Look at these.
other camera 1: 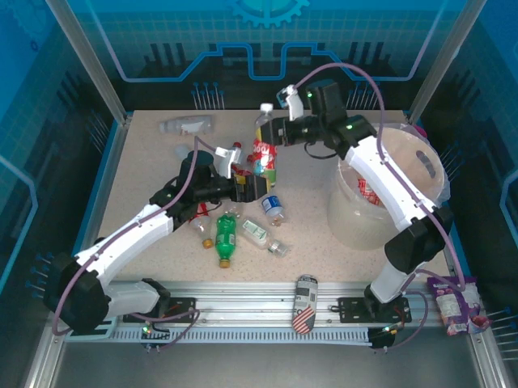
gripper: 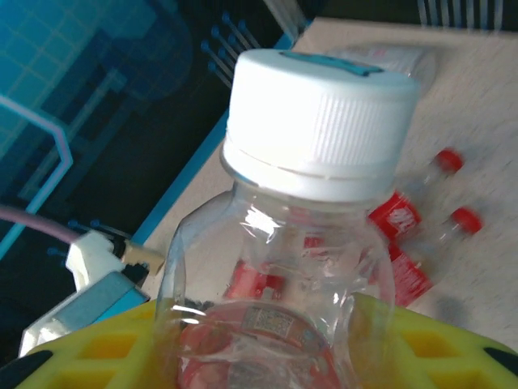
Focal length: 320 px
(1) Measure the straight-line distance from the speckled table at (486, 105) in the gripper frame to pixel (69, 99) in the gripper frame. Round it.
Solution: 65 centimetres.
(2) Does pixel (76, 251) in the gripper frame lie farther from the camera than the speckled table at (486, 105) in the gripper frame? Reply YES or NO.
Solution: NO.
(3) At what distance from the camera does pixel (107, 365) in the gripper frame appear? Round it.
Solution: 6 centimetres.
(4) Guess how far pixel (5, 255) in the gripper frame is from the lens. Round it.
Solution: 61 centimetres.
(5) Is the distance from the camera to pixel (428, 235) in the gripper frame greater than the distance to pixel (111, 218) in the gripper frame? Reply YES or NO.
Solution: NO.
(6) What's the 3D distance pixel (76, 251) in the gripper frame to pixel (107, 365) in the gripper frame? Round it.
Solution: 12 centimetres.
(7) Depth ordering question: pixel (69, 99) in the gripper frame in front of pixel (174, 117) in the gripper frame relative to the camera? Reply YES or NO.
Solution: YES.
